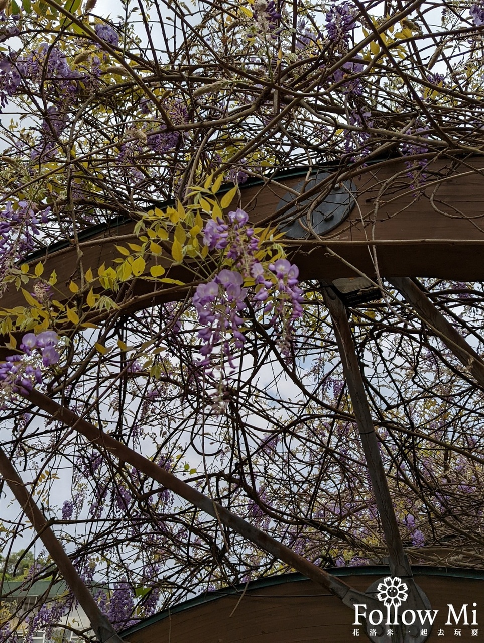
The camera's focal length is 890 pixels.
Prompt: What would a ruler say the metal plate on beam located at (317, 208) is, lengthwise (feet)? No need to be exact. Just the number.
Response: 1

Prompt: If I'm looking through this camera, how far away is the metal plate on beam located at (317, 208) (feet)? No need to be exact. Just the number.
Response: 12

